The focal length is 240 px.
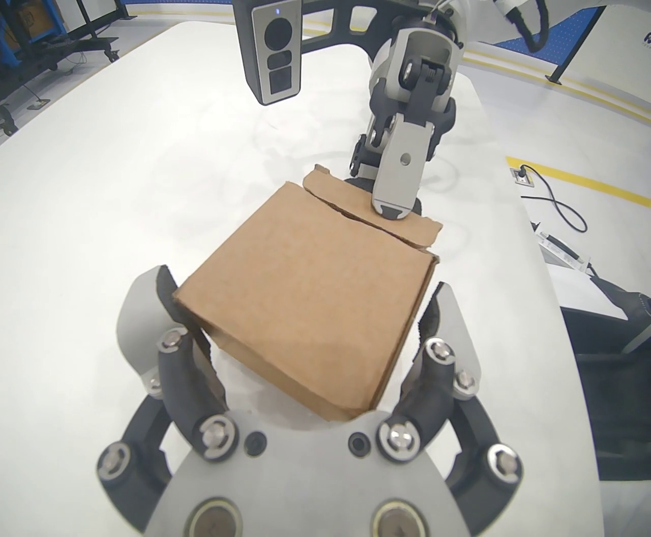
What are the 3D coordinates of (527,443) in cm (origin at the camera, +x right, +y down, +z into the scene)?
(13.8, 10.9, 14.3)

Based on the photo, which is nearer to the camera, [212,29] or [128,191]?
[128,191]

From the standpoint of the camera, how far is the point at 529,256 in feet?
0.741

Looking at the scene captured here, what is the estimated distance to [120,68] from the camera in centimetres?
33.7

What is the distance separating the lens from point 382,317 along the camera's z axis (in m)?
0.094

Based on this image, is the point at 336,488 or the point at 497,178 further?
the point at 497,178

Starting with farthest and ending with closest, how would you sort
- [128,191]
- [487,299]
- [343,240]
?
[128,191]
[487,299]
[343,240]

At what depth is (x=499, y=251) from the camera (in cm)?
22.4

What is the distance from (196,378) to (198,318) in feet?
0.079

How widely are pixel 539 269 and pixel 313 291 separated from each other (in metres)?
0.248

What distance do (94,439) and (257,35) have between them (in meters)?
0.245

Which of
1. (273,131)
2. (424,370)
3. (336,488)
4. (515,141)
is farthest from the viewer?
(515,141)

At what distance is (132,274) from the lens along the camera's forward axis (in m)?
0.177

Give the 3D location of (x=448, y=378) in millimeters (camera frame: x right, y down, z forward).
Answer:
(42, 32, 73)

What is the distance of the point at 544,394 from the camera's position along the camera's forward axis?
0.160 metres

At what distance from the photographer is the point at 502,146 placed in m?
1.437

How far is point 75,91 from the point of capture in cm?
29.8

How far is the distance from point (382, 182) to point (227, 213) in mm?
143

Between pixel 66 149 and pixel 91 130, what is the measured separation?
36 mm

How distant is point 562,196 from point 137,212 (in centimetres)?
188.5

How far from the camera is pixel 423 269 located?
107mm

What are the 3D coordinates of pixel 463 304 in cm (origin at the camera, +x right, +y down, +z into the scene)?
(12.1, 2.5, 19.1)
